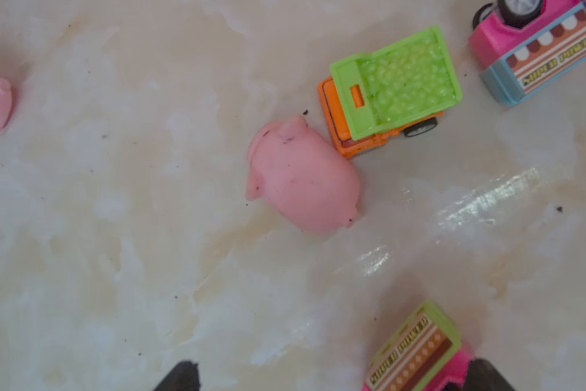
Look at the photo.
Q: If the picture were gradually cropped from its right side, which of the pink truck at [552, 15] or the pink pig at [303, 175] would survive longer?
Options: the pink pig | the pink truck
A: the pink pig
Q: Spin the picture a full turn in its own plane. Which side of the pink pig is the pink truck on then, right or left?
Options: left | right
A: right
